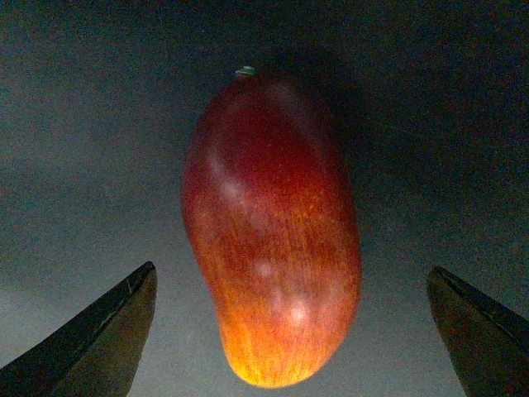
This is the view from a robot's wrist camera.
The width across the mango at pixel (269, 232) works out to 5.7cm.
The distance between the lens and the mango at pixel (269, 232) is 9.7cm.
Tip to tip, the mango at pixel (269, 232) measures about 11.0cm.
